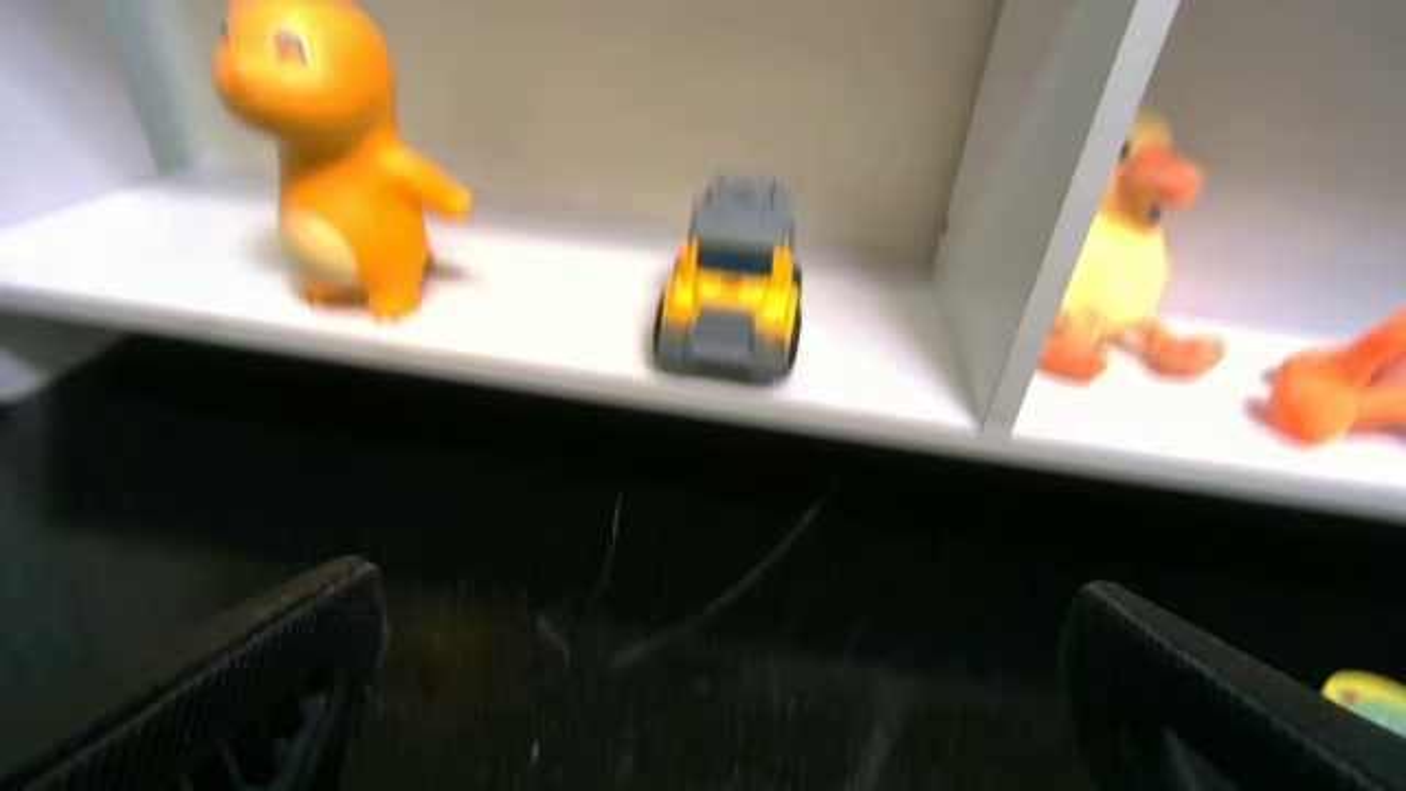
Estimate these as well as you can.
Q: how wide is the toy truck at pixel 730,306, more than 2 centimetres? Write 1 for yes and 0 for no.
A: 1
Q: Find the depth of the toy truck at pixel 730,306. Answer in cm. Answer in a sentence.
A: The toy truck at pixel 730,306 lies at roughly 29.0 centimetres from the camera.
